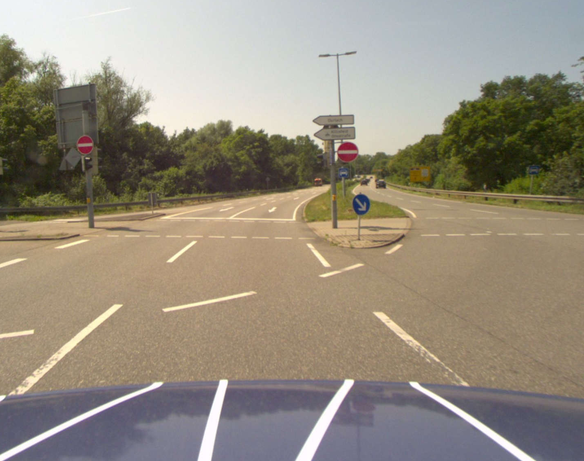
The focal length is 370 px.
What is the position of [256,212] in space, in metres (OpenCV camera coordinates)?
(-2.51, -1.17, 23.85)

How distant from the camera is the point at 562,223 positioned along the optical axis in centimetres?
1733

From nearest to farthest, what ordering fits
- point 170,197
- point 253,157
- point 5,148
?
point 5,148
point 170,197
point 253,157

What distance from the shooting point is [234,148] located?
7009 centimetres

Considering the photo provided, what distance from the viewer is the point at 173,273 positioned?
7276mm

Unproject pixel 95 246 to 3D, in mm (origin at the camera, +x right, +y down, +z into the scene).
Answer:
(-5821, 497, 10119)

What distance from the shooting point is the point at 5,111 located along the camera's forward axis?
24.9 meters

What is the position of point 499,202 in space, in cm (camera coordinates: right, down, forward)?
(1442, -220, 2995)

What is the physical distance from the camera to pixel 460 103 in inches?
1465

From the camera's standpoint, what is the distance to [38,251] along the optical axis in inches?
359

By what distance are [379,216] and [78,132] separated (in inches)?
530

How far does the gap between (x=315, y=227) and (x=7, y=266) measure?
455 inches

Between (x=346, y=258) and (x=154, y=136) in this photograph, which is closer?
(x=346, y=258)

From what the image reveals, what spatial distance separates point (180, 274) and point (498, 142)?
3456 cm

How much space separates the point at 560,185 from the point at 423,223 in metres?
13.1

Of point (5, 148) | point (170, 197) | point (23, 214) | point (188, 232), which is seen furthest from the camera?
point (170, 197)

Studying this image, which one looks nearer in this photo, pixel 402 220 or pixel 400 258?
pixel 400 258

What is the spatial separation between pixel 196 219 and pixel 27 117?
19.2 m

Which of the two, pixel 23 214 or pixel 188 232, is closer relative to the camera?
pixel 188 232

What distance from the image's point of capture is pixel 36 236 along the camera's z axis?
12.4m

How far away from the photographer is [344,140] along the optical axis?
13.8 meters

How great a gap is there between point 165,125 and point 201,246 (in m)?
40.8

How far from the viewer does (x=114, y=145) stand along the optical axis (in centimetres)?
4206
